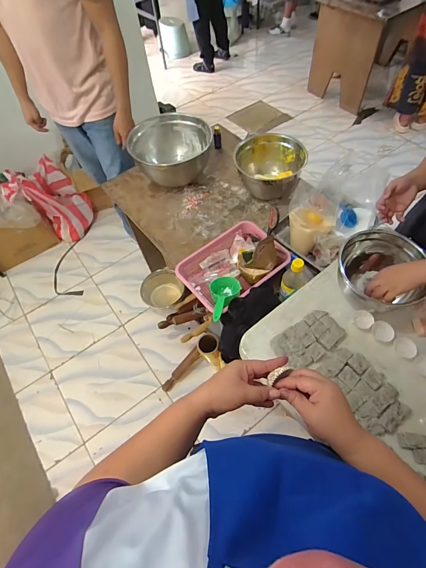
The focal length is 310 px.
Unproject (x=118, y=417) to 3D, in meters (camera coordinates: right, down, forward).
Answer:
(-0.432, 0.616, 1.392)

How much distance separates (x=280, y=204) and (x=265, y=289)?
1.459 feet

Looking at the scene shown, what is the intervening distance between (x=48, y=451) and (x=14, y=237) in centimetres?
118.2

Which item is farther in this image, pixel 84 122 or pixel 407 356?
pixel 84 122

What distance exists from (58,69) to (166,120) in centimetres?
41.3

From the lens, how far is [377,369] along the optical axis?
0.703 m

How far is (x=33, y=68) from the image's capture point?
1.167 meters

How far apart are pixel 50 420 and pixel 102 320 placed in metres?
0.536

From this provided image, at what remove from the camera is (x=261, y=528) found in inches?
8.96

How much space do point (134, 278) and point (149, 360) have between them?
19.92 inches

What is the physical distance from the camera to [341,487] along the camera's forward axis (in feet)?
0.884

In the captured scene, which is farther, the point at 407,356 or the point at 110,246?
the point at 110,246

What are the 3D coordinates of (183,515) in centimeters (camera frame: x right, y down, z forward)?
(-2.3, 18.0, 23.1)

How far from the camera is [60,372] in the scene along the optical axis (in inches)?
61.31

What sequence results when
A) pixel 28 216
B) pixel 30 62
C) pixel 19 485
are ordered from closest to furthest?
pixel 30 62, pixel 19 485, pixel 28 216

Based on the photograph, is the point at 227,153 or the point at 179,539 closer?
the point at 179,539

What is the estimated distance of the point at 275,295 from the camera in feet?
3.045

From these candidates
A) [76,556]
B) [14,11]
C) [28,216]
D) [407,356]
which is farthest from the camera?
[28,216]

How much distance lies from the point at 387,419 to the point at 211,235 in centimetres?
76.2

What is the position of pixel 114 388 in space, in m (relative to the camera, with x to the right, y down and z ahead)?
(-0.478, 0.511, 1.490)

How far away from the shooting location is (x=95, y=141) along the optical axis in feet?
4.585

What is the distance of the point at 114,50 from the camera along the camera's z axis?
1157mm

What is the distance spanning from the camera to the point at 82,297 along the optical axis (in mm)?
1791
